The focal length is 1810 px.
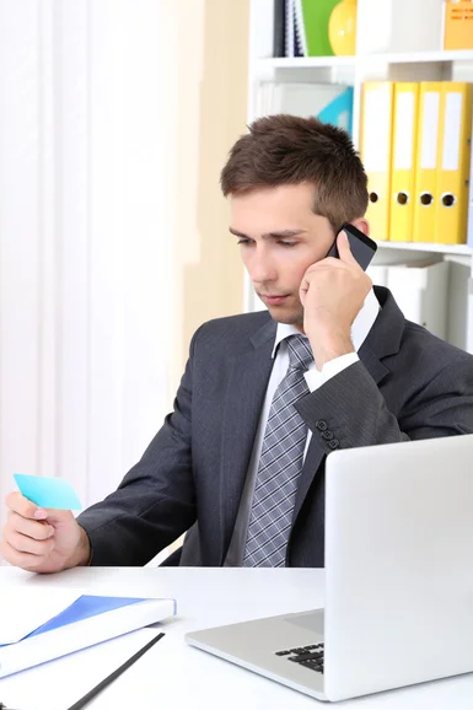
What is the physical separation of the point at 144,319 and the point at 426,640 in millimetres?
3731

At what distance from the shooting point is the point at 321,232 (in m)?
3.06

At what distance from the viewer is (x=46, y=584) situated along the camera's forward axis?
2.50 metres

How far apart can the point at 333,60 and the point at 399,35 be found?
7.7 inches

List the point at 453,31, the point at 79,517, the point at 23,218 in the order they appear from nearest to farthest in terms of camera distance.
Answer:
the point at 79,517 < the point at 453,31 < the point at 23,218

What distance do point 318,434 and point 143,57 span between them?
2.96 m

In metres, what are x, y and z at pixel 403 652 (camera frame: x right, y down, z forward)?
(0.17, 0.31, 1.88)

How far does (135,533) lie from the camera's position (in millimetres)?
2966

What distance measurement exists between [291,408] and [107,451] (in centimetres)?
265

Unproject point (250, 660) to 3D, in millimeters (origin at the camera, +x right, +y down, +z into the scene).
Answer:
(15, 338, 2004)

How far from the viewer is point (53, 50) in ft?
16.9

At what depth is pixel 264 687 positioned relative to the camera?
1.92 metres

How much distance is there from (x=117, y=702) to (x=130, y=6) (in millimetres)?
3745

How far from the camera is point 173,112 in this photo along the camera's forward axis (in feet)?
18.4

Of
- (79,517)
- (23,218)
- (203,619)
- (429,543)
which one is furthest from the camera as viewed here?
(23,218)

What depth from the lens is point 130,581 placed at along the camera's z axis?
2.50 metres

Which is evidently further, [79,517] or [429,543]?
[79,517]

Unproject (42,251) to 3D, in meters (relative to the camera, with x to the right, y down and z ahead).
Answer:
(-0.56, -0.30, 5.26)

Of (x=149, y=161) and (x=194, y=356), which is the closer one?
(x=194, y=356)

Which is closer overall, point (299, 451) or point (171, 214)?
point (299, 451)

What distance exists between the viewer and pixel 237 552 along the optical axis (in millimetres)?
3042

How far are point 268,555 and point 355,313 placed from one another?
1.35 feet

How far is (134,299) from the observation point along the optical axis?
219 inches
